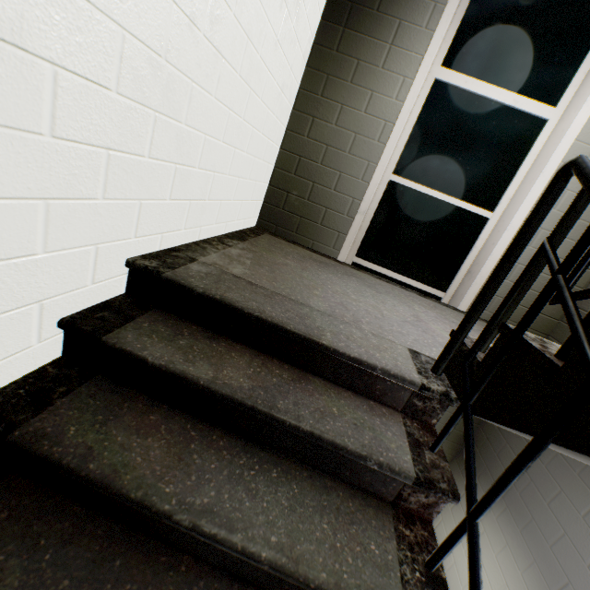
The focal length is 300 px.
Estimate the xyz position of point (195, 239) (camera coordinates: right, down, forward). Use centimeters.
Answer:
(-62, -35, 183)

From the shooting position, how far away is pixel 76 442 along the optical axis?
0.87 m

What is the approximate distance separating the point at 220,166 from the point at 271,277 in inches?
29.0

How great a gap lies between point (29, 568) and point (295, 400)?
2.66 ft

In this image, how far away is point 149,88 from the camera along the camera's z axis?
1.03m

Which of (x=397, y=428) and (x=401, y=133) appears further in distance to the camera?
(x=401, y=133)

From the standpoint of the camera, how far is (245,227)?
270 centimetres

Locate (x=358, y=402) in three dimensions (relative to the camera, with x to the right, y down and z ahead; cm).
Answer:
(26, 45, 123)

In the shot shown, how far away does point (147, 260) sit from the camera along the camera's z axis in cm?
133

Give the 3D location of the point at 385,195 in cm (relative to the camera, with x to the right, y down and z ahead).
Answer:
(88, -96, 286)

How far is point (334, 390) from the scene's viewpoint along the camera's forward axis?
125cm

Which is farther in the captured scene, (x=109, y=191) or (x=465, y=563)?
(x=465, y=563)

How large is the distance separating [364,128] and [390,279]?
1.44 metres

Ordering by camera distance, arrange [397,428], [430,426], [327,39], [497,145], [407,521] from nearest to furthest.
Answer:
[407,521] → [397,428] → [430,426] → [327,39] → [497,145]

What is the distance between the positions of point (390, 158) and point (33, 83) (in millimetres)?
2542

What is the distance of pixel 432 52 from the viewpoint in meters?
2.30

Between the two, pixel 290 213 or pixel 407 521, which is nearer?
pixel 407 521

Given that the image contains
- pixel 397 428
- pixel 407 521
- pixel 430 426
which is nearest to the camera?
pixel 407 521

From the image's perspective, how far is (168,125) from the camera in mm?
1189

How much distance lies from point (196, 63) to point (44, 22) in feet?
2.13

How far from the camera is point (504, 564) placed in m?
2.31

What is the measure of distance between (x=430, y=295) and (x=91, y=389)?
9.69ft

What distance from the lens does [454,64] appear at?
2.47 metres
